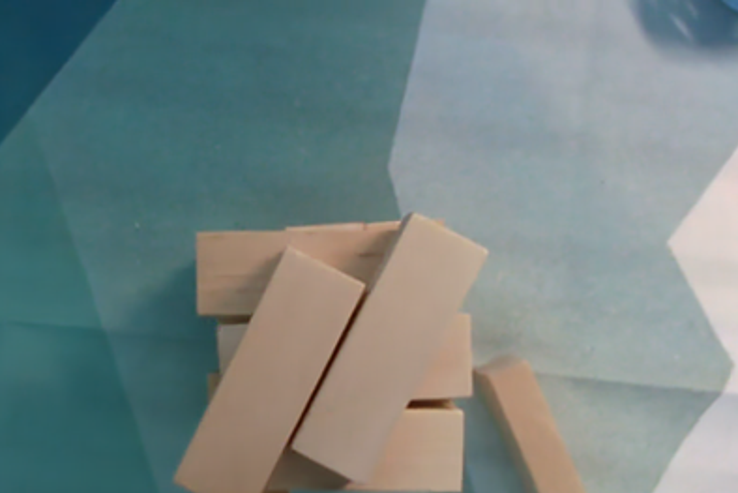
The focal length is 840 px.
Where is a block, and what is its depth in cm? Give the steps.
Pixel: (506, 383)
Endpoints: (521, 470), (567, 448)
Apparent span = sqrt((567 - 521)^2 + (470 - 448)^2) = 51 px
Real span: about 1.8 cm
Depth = focal length * real span / apparent span = 840 * 1.8 / 51 = 29.6 cm
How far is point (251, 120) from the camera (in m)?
0.32
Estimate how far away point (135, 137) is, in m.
0.32
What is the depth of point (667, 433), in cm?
32.6
